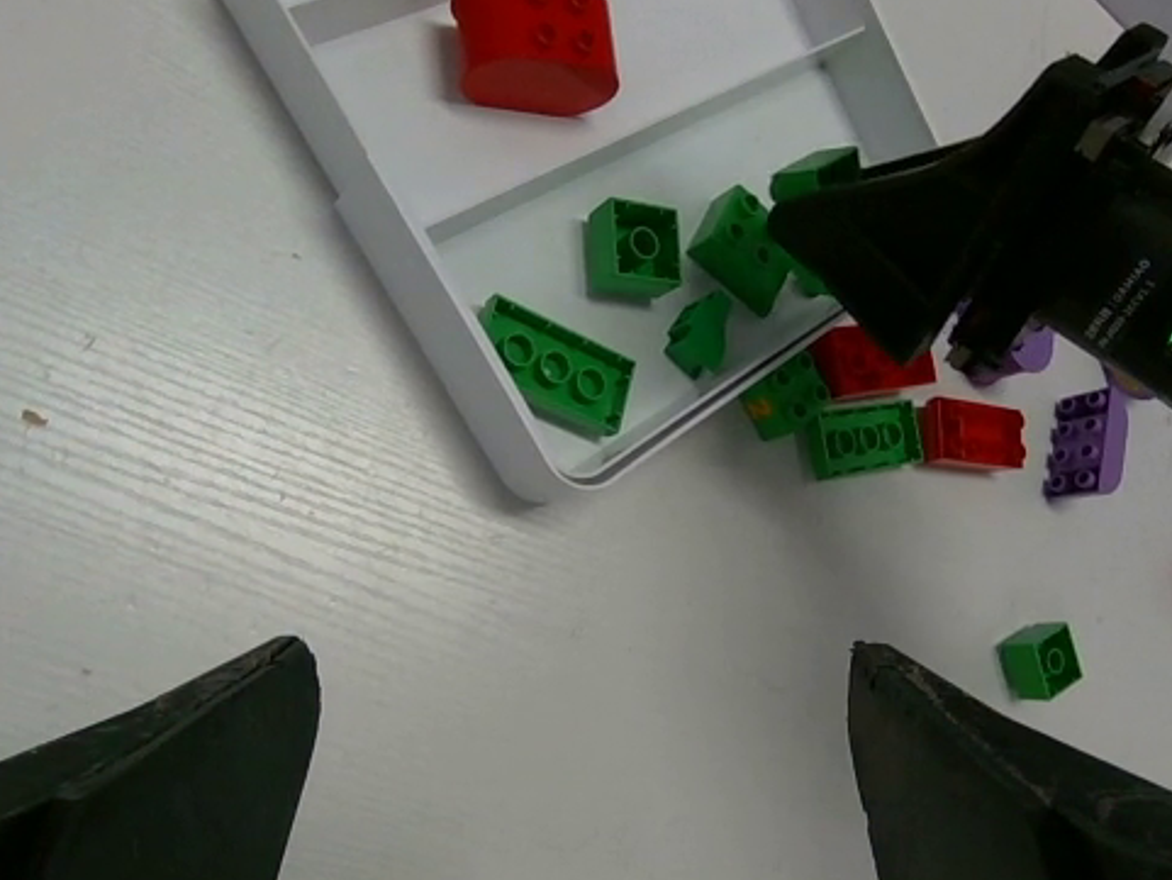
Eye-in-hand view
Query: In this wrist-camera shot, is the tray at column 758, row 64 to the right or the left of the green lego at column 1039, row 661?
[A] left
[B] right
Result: A
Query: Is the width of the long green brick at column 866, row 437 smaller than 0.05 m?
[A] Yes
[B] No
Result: A
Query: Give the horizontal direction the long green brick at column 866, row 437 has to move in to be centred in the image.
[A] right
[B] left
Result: B
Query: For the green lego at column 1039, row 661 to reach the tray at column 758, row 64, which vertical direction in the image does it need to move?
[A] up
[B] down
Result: A
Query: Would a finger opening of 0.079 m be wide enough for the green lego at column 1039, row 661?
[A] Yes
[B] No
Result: A
